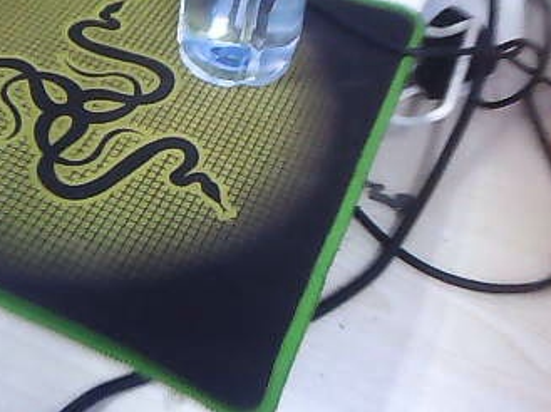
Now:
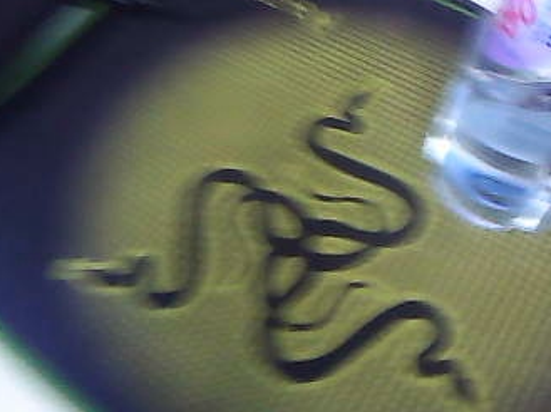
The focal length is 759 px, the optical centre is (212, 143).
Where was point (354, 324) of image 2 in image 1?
[118, 156]
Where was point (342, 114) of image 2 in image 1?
[99, 17]
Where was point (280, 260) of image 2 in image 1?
[51, 118]
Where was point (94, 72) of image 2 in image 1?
out of view
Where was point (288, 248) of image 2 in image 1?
[58, 110]
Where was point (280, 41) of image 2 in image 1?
out of view
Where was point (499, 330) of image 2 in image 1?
[234, 150]
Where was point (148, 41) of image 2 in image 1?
out of view
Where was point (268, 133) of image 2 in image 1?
[35, 31]
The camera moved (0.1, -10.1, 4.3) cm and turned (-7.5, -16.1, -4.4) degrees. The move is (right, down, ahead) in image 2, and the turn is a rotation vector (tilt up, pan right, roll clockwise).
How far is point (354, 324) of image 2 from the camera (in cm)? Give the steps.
Same point in image 1: (118, 156)
Lens distortion: small
With the camera's turn undone = (118, 156) rotated by (7.5, 16.1, 4.4) degrees = (336, 56)
Shift in y = 56 - 324 = -268 px
Pixels from centre = 56 - 143 = -87 px
Depth = (focal length * move down - pixels from centre * move ahead) / shift = (759 * (-10.1) - (-87) * 4.3) / (-268) = (-7665.9 - (-374.1)) / (-268) = -7291.8 / (-268) = 27.2 cm
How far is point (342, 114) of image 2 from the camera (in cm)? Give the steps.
Same point in image 1: (99, 17)
Lens distortion: small
With the camera's turn undone = (99, 17) rotated by (7.5, 16.1, 4.4) degrees = (328, -89)
Shift in y = -89 - 114 = -203 px
Pixels from centre = -89 - 143 = -232 px
Depth = (focal length * move down - pixels from centre * move ahead) / shift = (759 * (-10.1) - (-232) * 4.3) / (-203) = (-7665.9 - (-997.6)) / (-203) = -6668.3 / (-203) = 32.8 cm
